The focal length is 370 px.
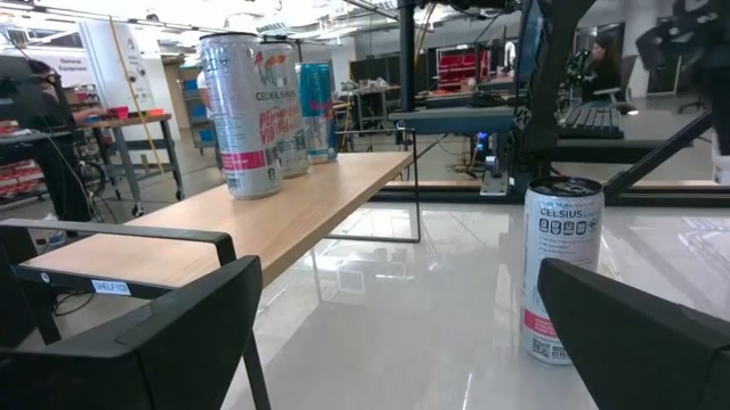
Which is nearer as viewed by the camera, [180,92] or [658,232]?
[658,232]

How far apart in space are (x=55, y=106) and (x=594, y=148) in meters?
3.334

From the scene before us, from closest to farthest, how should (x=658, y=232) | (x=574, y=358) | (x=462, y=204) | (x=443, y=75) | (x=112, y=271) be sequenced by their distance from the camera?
1. (x=574, y=358)
2. (x=112, y=271)
3. (x=658, y=232)
4. (x=462, y=204)
5. (x=443, y=75)

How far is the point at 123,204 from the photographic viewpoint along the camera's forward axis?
3359mm

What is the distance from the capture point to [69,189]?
2.465 m

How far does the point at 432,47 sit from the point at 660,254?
3.681 meters

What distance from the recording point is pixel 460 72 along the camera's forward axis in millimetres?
3632

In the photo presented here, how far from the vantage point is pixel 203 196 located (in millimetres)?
409

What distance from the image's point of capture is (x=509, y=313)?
40.2cm

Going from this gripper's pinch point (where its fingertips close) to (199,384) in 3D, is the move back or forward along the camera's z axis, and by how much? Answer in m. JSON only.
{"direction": "back", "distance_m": 0.036}

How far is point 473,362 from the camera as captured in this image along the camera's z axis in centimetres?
34.1

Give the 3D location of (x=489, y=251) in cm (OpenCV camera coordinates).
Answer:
(18.0, 6.4, 54.8)

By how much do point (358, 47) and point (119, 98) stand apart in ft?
8.166

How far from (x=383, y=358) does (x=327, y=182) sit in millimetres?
196

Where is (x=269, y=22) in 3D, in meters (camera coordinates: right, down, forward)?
(-1.126, -2.125, 4.194)

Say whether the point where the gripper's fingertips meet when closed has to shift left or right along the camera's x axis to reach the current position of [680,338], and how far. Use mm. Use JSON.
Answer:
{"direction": "right", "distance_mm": 45}

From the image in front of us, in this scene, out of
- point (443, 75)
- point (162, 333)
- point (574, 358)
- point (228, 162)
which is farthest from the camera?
point (443, 75)

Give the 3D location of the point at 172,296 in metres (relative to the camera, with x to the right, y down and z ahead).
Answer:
(-0.041, 0.018, 0.076)

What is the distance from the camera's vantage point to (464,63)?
11.747ft

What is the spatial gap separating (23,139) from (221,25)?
8.662 ft

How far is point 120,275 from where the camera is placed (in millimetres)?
230

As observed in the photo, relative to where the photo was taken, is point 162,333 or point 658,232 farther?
point 658,232

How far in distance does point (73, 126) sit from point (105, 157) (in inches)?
31.36

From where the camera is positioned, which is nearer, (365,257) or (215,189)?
(215,189)

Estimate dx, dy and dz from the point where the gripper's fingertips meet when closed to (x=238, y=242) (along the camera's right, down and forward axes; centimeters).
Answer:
(-10.6, 0.6, 16.5)

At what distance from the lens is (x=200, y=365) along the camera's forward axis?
0.242 ft

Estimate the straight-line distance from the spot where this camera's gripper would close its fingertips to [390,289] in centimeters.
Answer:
37.9
